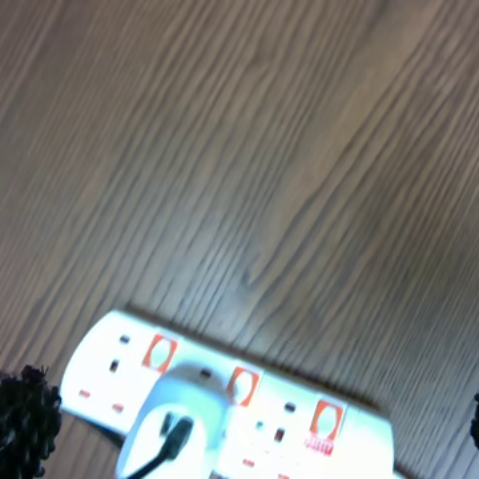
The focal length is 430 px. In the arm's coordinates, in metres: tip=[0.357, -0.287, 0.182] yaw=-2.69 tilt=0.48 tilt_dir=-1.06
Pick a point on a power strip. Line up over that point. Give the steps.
Power strip: pixel (302, 433)
Where the gripper would land: (287, 306)
Offset right in the picture ≈ 0.010 m
Offset up in the picture ≈ -0.071 m
Picture right, in the arm's axes = (cos(yaw), sin(yaw)) = (cos(-2.69), sin(-2.69)) = (-0.900, -0.436)
Picture up, in the arm's axes = (-sin(yaw), cos(yaw)) = (0.436, -0.900)
Move = offset right × picture right + offset up × picture up = 0.010 × (-0.900, -0.436) + (-0.071) × (0.436, -0.900) = (-0.040, 0.060) m
Goal = tip + move = (0.357, -0.287) + (-0.040, 0.060) = (0.317, -0.227) m
Distance to move = √((-0.040)² + 0.060²) = 0.072 m
Lined up before the move (within 0.02 m)? 0.072 ≥ 0.02, so no
